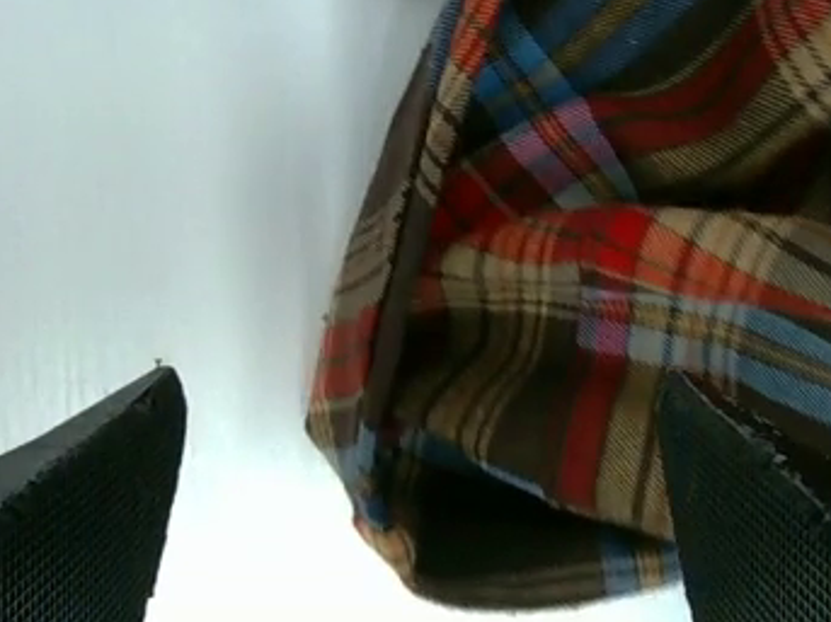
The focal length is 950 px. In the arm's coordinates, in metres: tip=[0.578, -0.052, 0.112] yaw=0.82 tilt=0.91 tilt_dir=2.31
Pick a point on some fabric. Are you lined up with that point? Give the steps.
Fabric: at (810, 105)
Going straight down, the gripper lands at: (394, 365)
Error right in the image ≈ 0.074 m
Error up in the image ≈ 0.050 m
Image right, in the arm's axes = (cos(yaw), sin(yaw)) = (cos(0.82), sin(0.82)) = (0.682, 0.731)
Image up, in the arm's axes = (-sin(yaw), cos(yaw)) = (-0.731, 0.682)
Move = error right × image right + error up × image up = 0.074 × (0.682, 0.731) + 0.050 × (-0.731, 0.682) = (0.014, 0.088) m
Goal = tip + move = (0.578, -0.052) + (0.014, 0.088) = (0.592, 0.036) m
Length of the move = √(0.014² + 0.088²) = 0.089 m
Lined up (within 0.02 m)? 0.089 ≥ 0.02, so no
